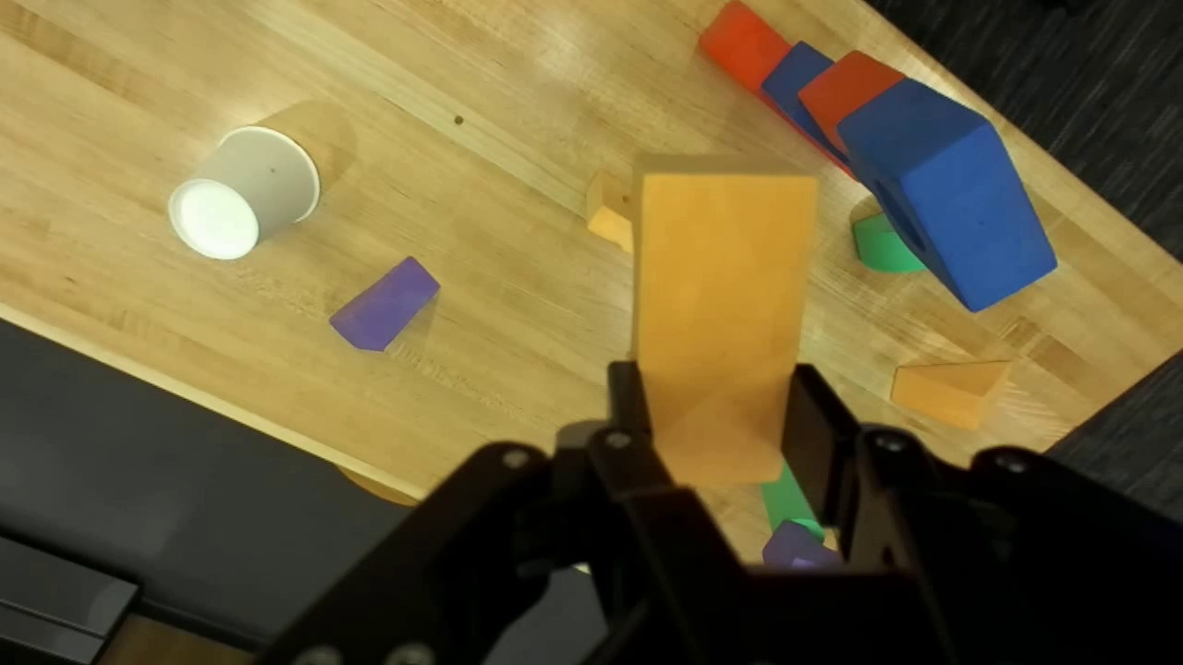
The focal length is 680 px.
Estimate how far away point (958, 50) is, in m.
1.371
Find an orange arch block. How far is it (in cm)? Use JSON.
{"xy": [725, 277], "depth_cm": 15.5}
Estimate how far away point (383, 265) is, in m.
0.577
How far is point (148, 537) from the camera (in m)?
2.102
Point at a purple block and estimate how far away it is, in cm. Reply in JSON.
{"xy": [385, 306], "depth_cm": 56.3}
